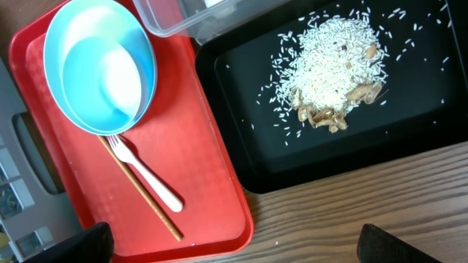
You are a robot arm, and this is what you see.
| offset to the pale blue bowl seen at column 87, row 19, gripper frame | left 8 inches / up 3 inches / forward 12 inches |
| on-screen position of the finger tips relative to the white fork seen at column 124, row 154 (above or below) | below |
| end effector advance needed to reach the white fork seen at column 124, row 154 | 11 inches |
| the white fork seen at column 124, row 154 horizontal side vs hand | left |
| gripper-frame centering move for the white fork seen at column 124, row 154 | left 7 inches / down 4 inches |
